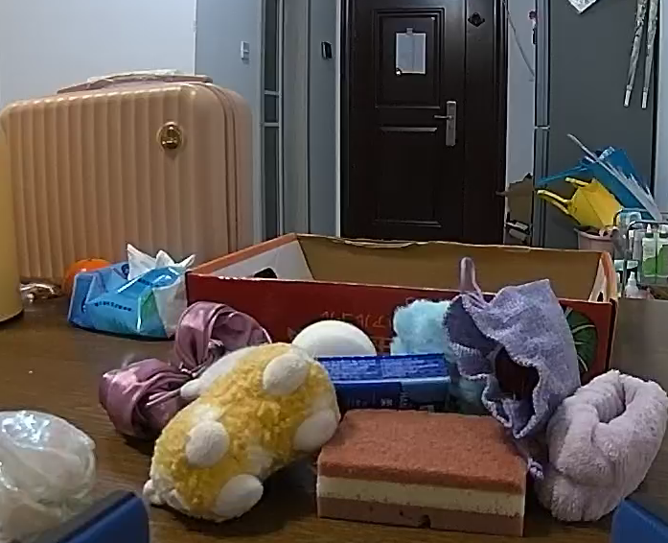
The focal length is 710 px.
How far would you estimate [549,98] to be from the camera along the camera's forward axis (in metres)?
3.103

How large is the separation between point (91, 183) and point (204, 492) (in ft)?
1.836

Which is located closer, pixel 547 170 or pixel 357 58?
pixel 547 170

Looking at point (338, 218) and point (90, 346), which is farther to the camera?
point (338, 218)

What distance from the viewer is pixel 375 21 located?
16.211 ft

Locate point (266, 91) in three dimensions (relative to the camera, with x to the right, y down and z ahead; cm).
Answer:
(-39.3, -104.0, 403.1)

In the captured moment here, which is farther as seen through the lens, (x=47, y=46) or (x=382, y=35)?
(x=382, y=35)

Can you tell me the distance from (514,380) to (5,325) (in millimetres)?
559

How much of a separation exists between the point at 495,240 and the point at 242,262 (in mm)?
4535

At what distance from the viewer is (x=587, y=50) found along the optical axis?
9.871ft

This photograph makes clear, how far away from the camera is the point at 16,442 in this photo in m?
0.296

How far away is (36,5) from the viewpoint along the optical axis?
3147mm

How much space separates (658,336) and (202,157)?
0.504m

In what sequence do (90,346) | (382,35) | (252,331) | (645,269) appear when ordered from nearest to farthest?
(252,331)
(90,346)
(645,269)
(382,35)

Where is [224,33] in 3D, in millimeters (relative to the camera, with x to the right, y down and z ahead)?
(-535, -1153, 3293)

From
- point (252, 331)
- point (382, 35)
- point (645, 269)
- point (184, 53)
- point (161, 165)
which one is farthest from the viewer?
point (382, 35)

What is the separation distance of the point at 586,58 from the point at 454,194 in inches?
82.13

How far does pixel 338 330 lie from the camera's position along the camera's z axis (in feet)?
1.472

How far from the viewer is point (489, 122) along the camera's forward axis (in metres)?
4.865

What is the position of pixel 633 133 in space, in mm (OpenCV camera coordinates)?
(1357, -650, 3023)

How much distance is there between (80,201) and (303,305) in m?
0.394

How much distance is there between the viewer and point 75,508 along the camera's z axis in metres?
0.309

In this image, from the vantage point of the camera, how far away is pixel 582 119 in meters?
3.080
